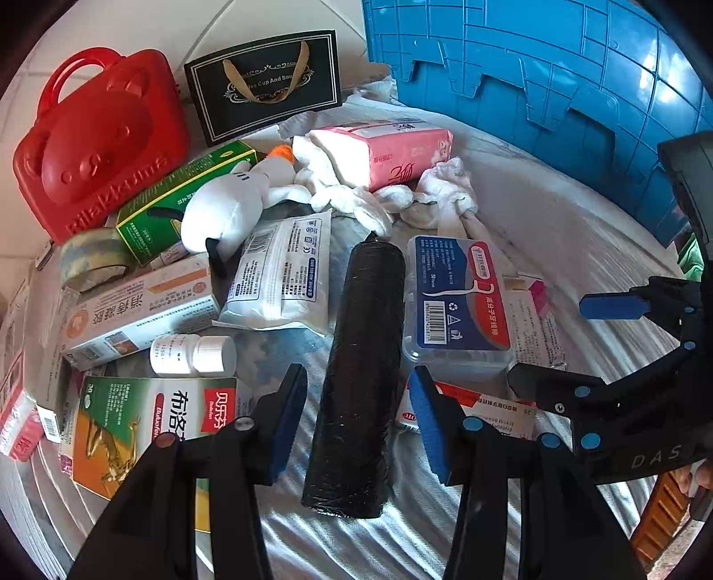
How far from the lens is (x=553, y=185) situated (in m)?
0.246

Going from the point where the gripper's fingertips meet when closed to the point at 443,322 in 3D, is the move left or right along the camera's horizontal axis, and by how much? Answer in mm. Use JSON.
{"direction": "right", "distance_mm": 42}

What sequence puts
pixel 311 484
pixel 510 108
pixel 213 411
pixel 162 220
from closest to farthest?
1. pixel 311 484
2. pixel 213 411
3. pixel 162 220
4. pixel 510 108

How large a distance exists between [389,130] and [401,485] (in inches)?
9.57

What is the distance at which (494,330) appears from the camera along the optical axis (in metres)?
0.121

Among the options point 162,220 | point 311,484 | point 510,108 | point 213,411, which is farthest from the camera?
point 510,108

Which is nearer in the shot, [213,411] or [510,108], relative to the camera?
[213,411]

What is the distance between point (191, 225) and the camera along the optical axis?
0.541 feet

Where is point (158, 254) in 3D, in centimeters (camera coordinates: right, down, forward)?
(-19.1, -4.6, 21.6)

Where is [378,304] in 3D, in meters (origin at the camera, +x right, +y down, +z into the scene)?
(0.011, 0.001, 0.133)

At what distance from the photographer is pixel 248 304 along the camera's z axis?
156mm

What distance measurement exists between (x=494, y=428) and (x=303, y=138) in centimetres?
23.8

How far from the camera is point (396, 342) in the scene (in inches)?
5.00

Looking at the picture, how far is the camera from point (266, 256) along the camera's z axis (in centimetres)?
17.4

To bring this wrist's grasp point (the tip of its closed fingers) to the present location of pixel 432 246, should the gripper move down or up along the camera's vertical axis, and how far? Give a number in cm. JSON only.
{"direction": "up", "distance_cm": 6.8}

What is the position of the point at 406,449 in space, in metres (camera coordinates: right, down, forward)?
(0.026, 0.073, 0.120)

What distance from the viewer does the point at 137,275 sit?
0.204 metres

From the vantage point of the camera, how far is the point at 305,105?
0.415 meters

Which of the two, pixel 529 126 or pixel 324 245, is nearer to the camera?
pixel 324 245

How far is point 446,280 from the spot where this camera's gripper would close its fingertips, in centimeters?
6.7

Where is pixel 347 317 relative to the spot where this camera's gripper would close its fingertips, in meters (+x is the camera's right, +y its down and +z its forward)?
(-0.003, -0.027, 0.002)

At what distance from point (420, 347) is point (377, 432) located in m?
0.042

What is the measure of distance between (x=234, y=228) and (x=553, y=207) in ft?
1.025

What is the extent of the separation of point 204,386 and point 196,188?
0.184 metres

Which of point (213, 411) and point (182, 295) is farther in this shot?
point (182, 295)

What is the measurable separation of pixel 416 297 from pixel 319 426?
76 millimetres

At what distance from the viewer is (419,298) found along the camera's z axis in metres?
0.134
